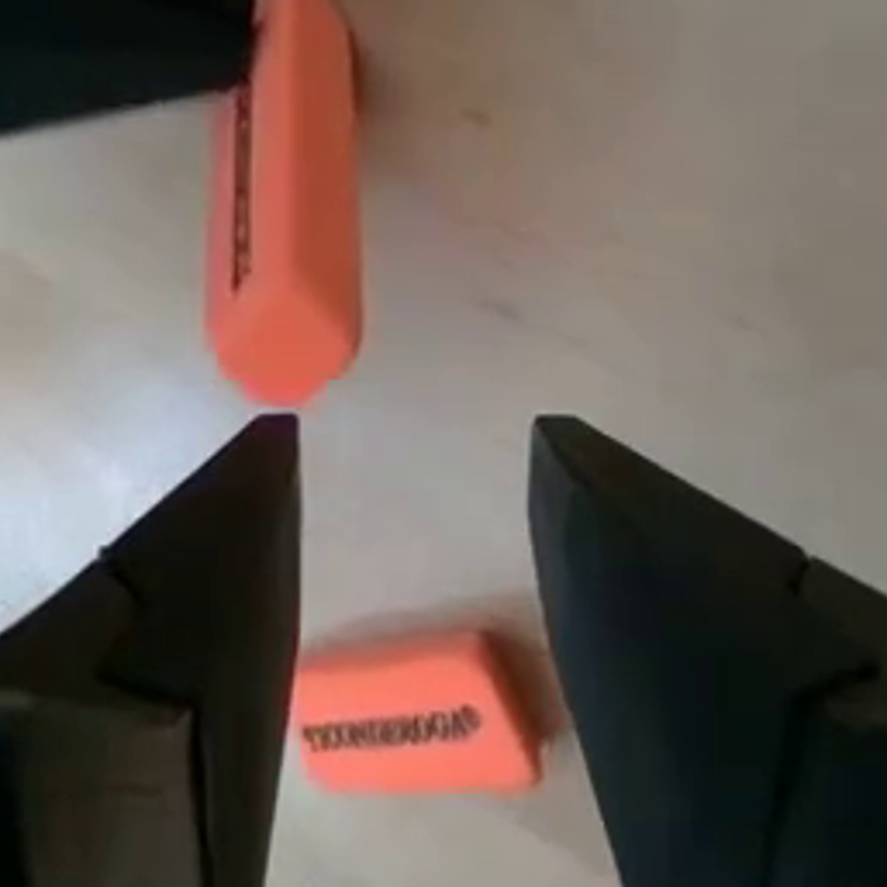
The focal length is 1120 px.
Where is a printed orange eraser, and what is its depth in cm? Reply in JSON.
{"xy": [408, 716], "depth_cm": 16.9}
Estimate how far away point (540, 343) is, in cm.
14.6
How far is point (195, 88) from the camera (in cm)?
15.4
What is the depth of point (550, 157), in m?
0.137
